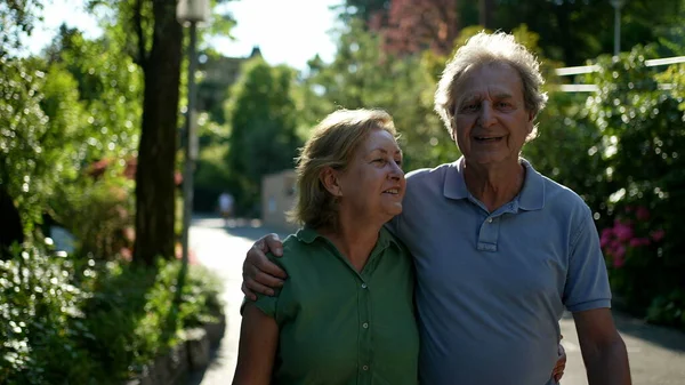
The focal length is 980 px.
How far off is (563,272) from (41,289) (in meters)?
4.00

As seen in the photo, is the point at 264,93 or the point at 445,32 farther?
the point at 264,93

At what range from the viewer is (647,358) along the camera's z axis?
336 inches

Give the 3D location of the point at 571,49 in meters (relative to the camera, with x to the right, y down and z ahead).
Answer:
(7.90, -4.93, 33.78)

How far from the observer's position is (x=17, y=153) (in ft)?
22.6

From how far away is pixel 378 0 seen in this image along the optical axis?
52281 millimetres

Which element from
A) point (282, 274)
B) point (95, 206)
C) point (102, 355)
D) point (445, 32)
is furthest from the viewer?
point (445, 32)

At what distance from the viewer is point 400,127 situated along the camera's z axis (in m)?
23.8

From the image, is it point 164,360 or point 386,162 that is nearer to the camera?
point 386,162

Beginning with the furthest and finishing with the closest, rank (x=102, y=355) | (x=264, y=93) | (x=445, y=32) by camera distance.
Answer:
(x=264, y=93) > (x=445, y=32) > (x=102, y=355)

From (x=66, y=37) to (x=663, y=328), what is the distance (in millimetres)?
6593

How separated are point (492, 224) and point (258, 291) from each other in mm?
802

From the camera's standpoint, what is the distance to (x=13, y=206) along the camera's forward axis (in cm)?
713

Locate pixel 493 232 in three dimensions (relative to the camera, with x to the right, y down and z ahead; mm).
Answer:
(490, 130, 3172)

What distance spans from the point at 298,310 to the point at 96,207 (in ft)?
43.0

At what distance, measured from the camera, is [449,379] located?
10.3 ft

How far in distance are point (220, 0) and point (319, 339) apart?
14.2 meters

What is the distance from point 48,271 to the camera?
21.1 feet

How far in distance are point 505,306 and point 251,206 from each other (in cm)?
5365

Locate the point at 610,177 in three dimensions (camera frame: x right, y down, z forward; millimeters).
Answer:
(3194, -177, 11672)

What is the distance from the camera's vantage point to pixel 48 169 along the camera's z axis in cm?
838

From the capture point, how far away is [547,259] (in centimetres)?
310
